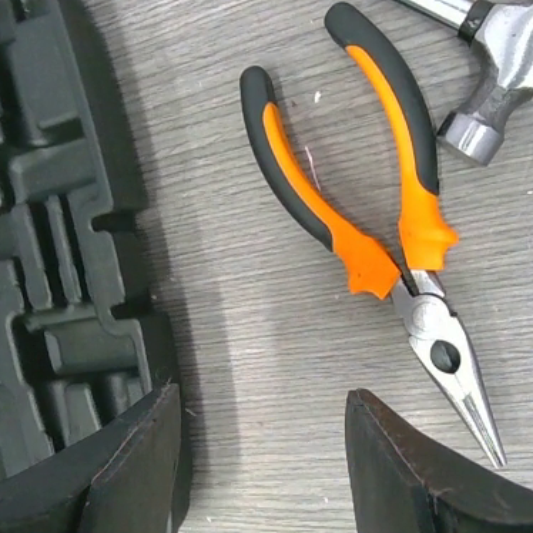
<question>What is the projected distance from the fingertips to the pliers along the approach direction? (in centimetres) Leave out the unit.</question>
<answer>3.9</answer>
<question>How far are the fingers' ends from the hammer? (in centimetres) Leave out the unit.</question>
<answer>13.0</answer>
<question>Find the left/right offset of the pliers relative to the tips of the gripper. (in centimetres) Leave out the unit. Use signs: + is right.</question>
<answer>+6.1</answer>
